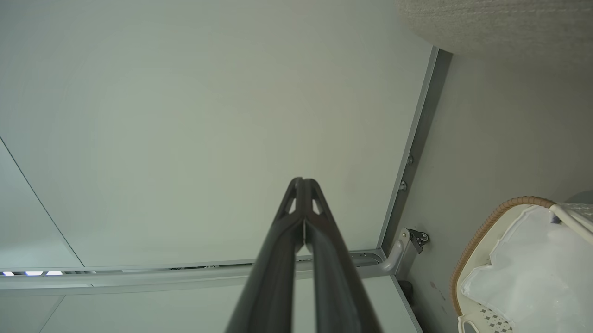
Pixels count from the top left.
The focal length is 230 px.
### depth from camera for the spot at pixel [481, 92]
52 centimeters

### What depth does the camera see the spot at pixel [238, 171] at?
70 centimeters

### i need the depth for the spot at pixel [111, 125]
57 centimeters

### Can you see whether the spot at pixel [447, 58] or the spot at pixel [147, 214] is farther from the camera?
the spot at pixel [147, 214]

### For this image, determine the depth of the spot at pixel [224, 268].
80 centimeters

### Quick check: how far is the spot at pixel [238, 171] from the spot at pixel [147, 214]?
33 centimeters

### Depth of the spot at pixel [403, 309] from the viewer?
71 centimeters

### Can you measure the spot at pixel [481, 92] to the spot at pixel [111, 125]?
92 centimeters

